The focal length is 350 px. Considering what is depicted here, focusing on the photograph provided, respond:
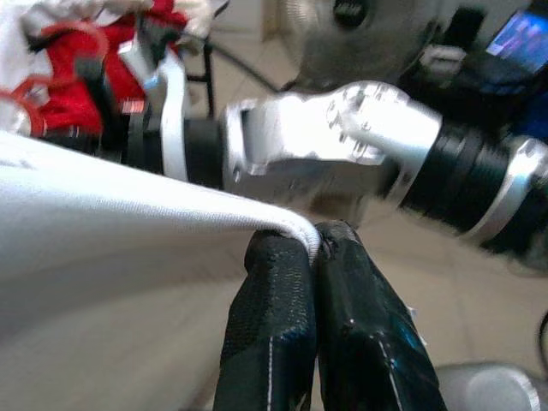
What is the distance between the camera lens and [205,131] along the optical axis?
0.19 meters

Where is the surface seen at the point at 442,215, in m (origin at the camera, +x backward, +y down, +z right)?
(-0.197, 0.002, 0.095)

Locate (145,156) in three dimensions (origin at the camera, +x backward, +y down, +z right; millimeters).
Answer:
(-184, -30, -69)

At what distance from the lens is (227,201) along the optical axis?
82 millimetres

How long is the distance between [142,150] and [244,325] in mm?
148

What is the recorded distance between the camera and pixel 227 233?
0.08 meters

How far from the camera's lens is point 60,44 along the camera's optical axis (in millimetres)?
533

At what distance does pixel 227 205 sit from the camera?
81mm

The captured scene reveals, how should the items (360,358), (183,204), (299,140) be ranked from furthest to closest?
(299,140) > (183,204) > (360,358)

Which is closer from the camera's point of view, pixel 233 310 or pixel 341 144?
pixel 233 310

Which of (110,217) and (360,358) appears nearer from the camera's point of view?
(360,358)

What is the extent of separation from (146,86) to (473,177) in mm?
193

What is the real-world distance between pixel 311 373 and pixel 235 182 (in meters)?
0.14

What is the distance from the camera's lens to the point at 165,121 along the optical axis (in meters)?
0.18

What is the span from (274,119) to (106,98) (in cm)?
8.8

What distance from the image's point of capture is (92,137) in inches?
7.45

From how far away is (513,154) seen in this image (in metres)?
0.18

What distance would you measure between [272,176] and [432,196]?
0.09m

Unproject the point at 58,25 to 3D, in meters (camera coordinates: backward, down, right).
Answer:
(-0.537, -0.293, -0.337)

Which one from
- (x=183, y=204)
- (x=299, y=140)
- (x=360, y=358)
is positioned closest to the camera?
(x=360, y=358)

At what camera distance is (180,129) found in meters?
0.18

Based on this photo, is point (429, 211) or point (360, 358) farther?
point (429, 211)
